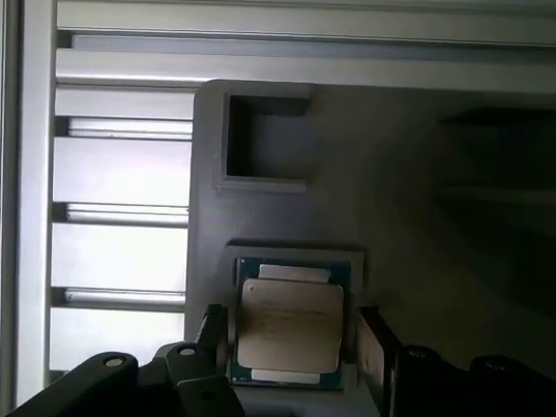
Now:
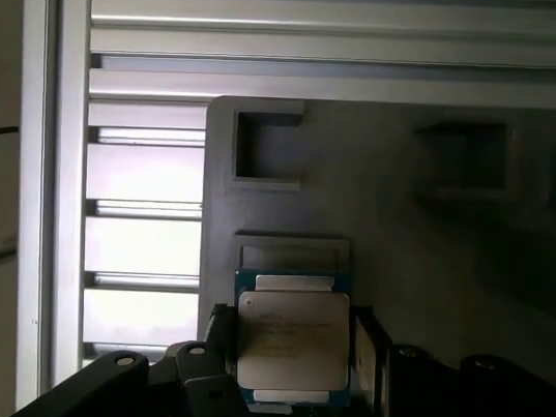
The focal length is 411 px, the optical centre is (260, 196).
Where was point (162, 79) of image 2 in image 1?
[141, 60]
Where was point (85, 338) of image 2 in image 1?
[51, 365]
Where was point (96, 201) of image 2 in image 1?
[66, 204]
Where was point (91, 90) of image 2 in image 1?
[58, 74]
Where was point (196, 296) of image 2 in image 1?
[181, 315]
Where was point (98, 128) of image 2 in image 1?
[68, 119]
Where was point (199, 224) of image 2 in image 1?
[185, 231]
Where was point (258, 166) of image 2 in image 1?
[254, 163]
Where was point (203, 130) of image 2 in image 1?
[190, 121]
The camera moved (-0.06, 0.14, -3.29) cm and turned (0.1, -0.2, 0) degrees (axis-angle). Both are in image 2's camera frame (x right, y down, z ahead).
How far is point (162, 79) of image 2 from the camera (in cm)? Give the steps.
Same point in image 1: (141, 60)
Lens distortion: small
Without the rotation = (141, 60) rotated by (-0.1, 0.2, 0) degrees = (143, 61)
Shift in x = 143 - 162 = -19 px
Pixels from centre = 143 - 260 = -117 px
Depth = (focal length · move right - pixels from centre · move ahead) / shift = (411 · (-0.06) - (-117) · (-3.29)) / (-19) = (-24.66 - 384.93) / (-19) = -409.59 / (-19) = 21.6 cm
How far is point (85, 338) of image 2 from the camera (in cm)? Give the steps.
Same point in image 1: (51, 365)
Lens distortion: small
Without the rotation = (51, 365) rotated by (-0.1, 0.2, 0) degrees = (53, 366)
Shift in x = 53 - 85 = -32 px
Pixels from centre = 53 - 260 = -207 px
Depth = (focal length · move right - pixels from centre · move ahead) / shift = (411 · (-0.06) - (-207) · (-3.29)) / (-32) = (-24.66 - 681.03) / (-32) = -705.69 / (-32) = 22.1 cm
